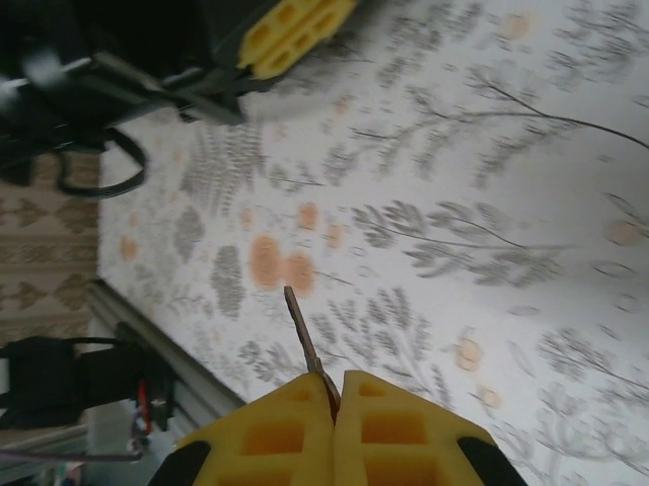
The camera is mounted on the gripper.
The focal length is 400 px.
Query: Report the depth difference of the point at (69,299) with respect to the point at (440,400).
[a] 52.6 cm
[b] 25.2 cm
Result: [a]
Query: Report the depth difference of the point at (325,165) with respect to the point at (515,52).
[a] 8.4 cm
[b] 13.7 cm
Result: [a]
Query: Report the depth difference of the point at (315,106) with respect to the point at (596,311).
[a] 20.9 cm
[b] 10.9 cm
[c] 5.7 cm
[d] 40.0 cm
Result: [b]
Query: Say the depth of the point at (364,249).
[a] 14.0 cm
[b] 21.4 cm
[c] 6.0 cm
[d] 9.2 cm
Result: [b]
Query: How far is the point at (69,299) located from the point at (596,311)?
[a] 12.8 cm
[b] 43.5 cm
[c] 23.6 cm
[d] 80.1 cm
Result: [d]
